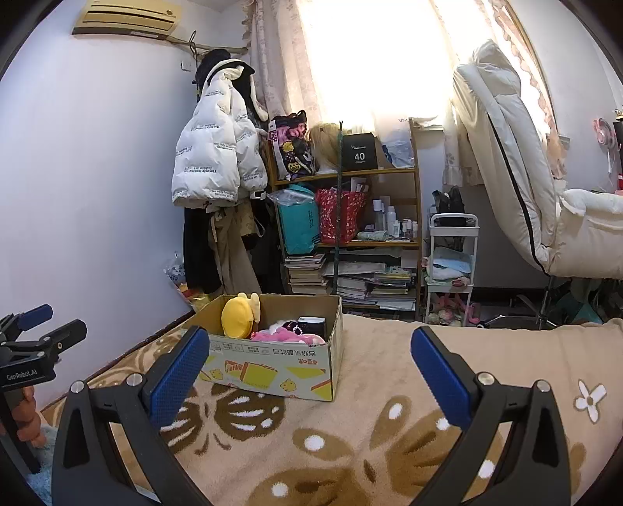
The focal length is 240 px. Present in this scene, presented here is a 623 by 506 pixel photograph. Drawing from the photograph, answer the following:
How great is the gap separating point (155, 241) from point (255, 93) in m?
1.011

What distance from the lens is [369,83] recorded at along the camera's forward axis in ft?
3.122

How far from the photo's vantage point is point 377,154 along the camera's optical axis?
3.332ft

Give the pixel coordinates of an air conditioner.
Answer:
(124,19)

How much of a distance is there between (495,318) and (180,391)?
1.231 m

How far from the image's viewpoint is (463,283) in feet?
2.509

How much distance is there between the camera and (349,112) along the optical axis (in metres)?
1.046

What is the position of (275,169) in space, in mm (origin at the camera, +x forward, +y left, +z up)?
(1117, 168, 439)

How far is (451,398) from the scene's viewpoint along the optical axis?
6.4cm

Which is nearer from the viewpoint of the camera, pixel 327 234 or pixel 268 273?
pixel 327 234

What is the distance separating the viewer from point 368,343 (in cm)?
43.6

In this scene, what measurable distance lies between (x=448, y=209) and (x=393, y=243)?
0.314 metres

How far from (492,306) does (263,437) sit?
53.54 inches

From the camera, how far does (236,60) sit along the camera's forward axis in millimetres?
935

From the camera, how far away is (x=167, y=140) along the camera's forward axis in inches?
44.63

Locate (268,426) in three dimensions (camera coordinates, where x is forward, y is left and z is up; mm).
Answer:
(278, 60, -239)

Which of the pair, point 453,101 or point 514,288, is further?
point 514,288
